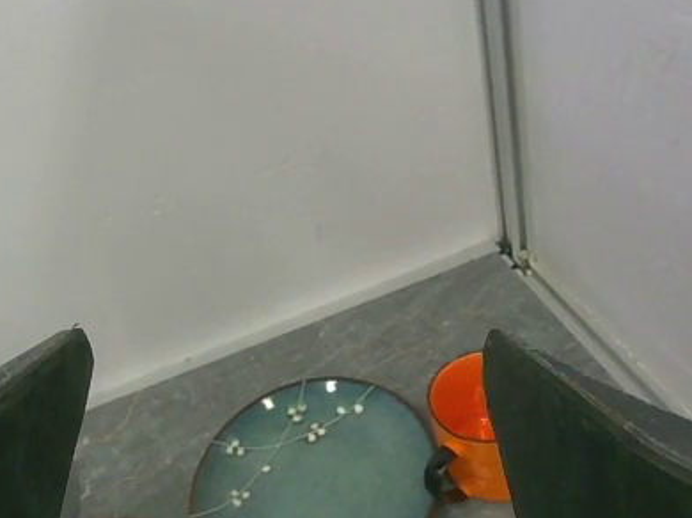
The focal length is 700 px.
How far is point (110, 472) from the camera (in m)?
0.665
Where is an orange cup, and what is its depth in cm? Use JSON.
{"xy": [463, 469], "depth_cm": 51.5}
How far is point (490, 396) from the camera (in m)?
0.143
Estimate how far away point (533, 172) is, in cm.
71.7
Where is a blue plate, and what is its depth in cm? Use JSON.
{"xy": [309, 501], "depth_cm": 57.5}
